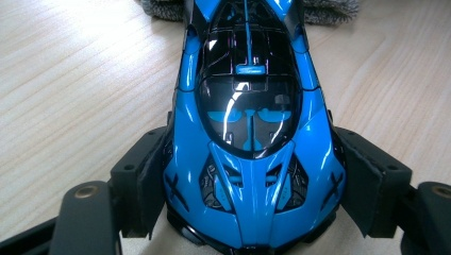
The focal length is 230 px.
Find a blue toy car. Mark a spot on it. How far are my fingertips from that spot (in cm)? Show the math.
Where the fingertips would meet: pixel (246, 140), depth ≈ 11.2 cm
Blue toy car: pixel (254, 173), depth ≈ 7.2 cm
Ahead = object depth - fingertip depth = 7.2 - 11.2 = -4.0 cm
Right of the fingertips ≈ -0.1 cm
Down from the fingertips ≈ 0.8 cm
Straight-line distance = √(ahead² + right² + down²) = √((-4.0)² + (-0.1)² + 0.8²) = 4.1 cm
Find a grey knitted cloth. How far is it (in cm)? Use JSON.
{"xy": [326, 12], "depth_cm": 15.4}
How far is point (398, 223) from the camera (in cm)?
6.4
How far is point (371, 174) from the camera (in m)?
0.07
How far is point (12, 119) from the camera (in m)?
0.12
